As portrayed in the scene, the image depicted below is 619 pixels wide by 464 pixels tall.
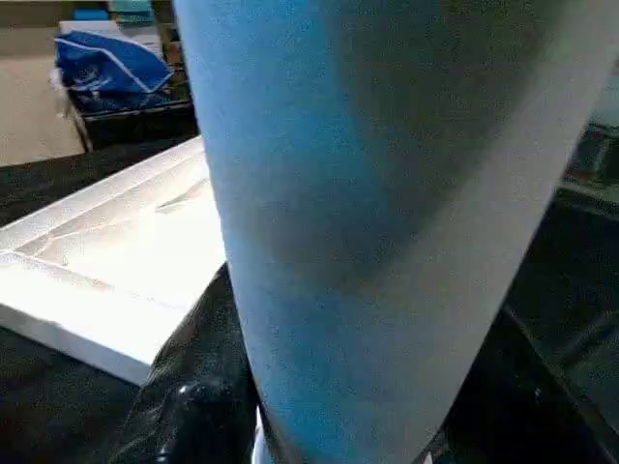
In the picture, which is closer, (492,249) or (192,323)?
(492,249)

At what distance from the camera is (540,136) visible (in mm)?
45

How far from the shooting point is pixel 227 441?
0.213ft

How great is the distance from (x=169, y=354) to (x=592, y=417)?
0.226 ft

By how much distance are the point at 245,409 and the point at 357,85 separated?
0.057 m

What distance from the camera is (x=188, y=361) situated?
6.5 centimetres

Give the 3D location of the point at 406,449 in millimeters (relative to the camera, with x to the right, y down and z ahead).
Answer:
(20, 41, 74)

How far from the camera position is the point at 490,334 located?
72mm

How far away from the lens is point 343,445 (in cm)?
7.0

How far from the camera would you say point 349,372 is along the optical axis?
0.061 metres

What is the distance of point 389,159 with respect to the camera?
0.043 metres

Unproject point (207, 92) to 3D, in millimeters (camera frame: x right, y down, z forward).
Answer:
(-12, -18, 47)

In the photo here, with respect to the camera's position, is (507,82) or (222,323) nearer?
(507,82)

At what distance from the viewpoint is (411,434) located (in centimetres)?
7.2

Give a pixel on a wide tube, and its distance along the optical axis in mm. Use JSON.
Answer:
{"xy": [387, 192], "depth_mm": 45}
